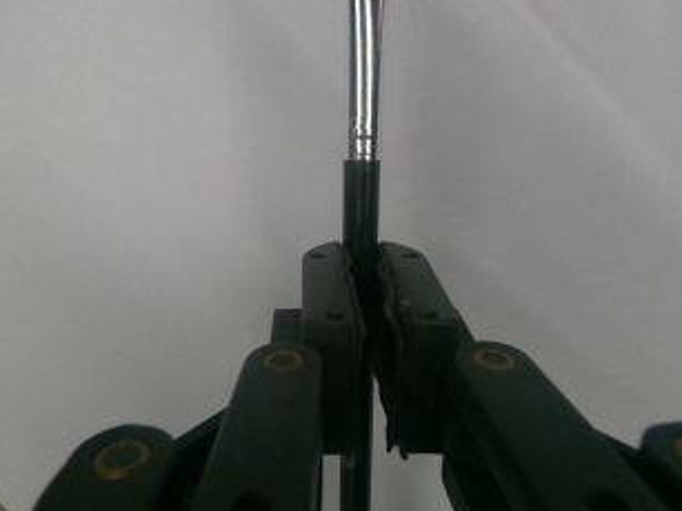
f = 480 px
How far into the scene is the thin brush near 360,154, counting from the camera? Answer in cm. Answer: 8.4 cm
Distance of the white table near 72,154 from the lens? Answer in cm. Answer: 13.6 cm
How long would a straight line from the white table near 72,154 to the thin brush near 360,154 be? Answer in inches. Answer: 3.9 in
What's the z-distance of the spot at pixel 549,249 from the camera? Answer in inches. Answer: 5.6 in
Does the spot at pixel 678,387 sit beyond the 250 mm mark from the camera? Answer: nope
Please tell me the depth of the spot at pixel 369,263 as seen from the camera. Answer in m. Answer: 0.091 m
